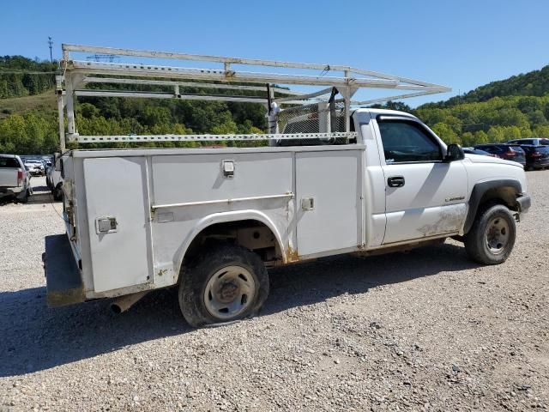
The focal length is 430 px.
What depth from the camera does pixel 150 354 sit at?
145 inches

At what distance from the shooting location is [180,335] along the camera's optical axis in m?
4.03

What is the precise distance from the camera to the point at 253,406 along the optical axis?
2.92 metres

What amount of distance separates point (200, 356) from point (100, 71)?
255 cm

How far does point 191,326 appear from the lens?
412 centimetres

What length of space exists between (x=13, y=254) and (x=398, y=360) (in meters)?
6.96

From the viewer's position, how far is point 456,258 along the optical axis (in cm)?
646

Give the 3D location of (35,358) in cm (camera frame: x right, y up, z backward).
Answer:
(-206, -131, -369)

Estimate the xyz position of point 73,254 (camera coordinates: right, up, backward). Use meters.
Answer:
(-2.04, -0.49, -4.35)

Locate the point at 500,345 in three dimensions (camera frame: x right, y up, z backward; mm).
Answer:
(1952, -1204, -3703)

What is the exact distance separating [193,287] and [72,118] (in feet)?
5.95

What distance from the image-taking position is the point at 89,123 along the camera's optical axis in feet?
19.1

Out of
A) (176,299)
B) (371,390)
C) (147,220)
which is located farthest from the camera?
(176,299)

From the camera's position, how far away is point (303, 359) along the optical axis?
3539mm

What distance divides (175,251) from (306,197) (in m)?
1.46

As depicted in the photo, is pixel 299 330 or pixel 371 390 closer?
pixel 371 390

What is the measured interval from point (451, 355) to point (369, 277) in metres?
2.11

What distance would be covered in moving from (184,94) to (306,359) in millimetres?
3481

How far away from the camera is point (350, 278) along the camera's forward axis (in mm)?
5598

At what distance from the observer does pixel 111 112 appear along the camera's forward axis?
19.0 feet

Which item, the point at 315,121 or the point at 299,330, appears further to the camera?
the point at 315,121

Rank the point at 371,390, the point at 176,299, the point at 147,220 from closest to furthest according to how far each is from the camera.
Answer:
the point at 371,390
the point at 147,220
the point at 176,299

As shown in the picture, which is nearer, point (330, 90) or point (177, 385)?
point (177, 385)
